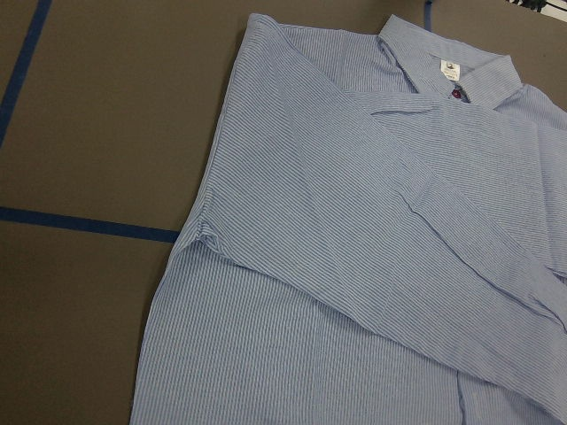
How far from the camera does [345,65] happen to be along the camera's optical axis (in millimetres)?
438

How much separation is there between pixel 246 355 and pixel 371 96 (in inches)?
11.20

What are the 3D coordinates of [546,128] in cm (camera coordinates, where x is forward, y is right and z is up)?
(49.3, 31.5, 10.4)

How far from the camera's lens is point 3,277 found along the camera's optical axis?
0.28 metres

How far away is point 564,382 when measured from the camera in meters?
0.38

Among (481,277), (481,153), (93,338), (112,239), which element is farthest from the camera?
(481,153)

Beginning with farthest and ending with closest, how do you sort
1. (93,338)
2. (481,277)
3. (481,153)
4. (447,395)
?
1. (481,153)
2. (481,277)
3. (447,395)
4. (93,338)

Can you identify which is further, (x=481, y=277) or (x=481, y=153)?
(x=481, y=153)

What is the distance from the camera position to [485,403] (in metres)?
0.35

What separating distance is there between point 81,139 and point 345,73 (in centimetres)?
26.5

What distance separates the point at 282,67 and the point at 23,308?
303 millimetres

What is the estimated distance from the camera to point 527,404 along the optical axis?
0.36 metres

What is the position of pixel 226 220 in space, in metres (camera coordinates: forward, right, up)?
(0.340, -0.048, -0.004)

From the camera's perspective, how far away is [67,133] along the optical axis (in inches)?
12.94

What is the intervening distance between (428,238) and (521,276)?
0.11 metres

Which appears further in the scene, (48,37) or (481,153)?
(481,153)

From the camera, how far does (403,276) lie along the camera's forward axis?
0.37m

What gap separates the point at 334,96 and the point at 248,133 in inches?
4.13

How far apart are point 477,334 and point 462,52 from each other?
334 mm

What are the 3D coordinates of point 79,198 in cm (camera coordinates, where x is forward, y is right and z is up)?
(31.4, -15.6, 1.2)

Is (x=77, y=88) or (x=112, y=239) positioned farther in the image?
(x=77, y=88)

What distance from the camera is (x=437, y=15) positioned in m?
0.51

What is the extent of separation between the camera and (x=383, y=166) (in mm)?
403
